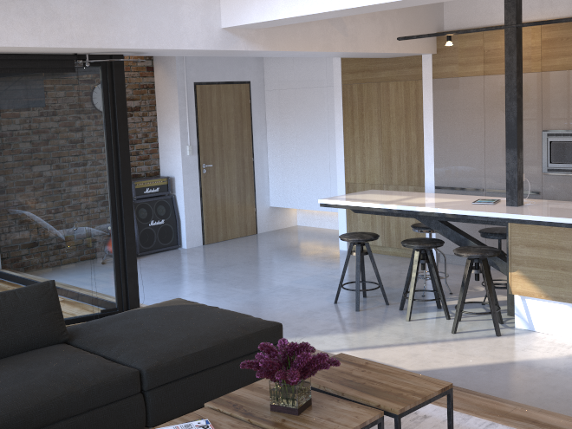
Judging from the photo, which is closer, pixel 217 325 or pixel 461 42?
pixel 217 325

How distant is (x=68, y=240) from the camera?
5.87m

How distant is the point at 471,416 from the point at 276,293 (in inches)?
143

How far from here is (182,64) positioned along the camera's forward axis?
379 inches

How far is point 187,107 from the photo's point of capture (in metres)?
9.70

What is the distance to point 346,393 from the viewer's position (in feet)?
11.1

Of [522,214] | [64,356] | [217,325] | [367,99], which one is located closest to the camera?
[64,356]

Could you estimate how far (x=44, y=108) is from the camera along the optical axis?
567 cm

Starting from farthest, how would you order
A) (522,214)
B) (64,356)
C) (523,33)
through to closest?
(523,33) > (522,214) > (64,356)

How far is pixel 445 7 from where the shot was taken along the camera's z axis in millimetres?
8154

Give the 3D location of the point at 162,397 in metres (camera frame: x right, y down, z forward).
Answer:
(-0.63, 0.93, 3.91)

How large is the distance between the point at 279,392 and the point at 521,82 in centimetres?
391

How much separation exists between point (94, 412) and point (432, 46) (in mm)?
5739

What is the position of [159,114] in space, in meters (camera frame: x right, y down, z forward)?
(-1.66, -1.30, 9.92)

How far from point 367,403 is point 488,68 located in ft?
17.3

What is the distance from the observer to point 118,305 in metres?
6.11

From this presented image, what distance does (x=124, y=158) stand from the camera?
235 inches

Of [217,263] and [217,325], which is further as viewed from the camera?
[217,263]

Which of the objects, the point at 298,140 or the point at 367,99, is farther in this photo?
the point at 298,140

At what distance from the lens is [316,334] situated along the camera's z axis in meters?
6.07

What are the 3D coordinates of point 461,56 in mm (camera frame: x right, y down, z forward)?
(1798, -1621, 7936)

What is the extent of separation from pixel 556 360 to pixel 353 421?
274 cm

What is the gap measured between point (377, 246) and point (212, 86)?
3027mm
